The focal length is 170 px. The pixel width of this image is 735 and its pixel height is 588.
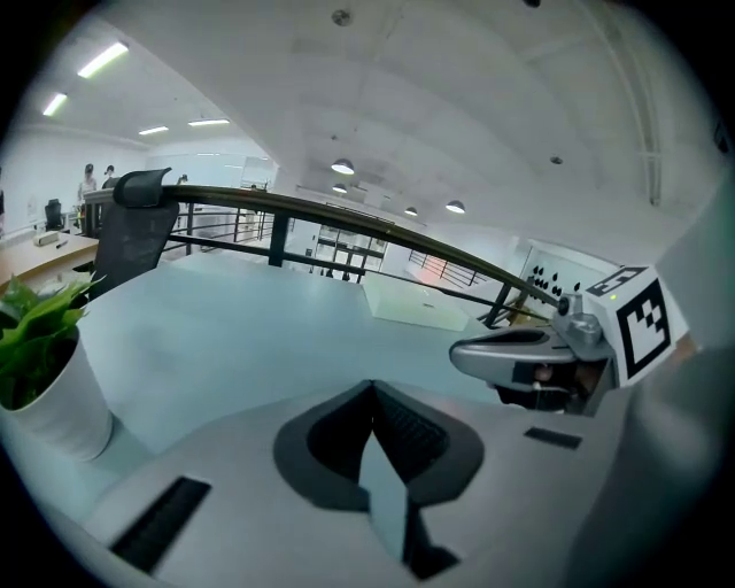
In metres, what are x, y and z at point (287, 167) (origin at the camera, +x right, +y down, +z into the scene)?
(-2.113, -3.466, 3.742)

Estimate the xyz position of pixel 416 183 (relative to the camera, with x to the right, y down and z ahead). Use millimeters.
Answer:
(1620, -3745, 4983)

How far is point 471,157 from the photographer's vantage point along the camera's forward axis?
2.983 meters

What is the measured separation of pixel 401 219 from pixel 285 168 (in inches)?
179.18

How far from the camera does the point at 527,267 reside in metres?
3.507

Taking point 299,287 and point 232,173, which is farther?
point 232,173

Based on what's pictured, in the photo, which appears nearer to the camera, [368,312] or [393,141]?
[368,312]

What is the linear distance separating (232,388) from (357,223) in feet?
2.088

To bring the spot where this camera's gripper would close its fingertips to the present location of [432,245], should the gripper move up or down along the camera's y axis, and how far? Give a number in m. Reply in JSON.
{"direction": "up", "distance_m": 0.287}

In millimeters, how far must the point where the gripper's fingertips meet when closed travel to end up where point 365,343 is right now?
222

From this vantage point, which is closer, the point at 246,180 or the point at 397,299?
the point at 397,299

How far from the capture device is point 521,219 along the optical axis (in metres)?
3.182

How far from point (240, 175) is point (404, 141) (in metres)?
4.193

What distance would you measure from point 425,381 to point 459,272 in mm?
5488

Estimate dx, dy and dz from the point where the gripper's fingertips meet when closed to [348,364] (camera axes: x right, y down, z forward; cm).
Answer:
(-3.7, 5.5, 15.4)

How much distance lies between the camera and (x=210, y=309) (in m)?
0.267

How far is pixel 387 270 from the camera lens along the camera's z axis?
6.938 metres

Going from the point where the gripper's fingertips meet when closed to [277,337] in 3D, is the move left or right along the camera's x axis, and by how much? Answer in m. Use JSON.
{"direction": "left", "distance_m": 0.161}

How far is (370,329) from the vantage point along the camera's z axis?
0.381 meters

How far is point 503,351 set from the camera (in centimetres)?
11.3

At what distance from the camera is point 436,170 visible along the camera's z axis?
3986 mm

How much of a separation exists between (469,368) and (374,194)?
6708 mm

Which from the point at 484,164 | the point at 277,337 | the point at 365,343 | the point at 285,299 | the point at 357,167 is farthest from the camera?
the point at 357,167

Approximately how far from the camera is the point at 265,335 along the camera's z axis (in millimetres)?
265

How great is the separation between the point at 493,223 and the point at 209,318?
5.709 metres

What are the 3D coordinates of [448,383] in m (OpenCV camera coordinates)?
(0.147, 0.156, 0.277)

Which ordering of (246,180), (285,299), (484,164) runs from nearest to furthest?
(285,299), (484,164), (246,180)
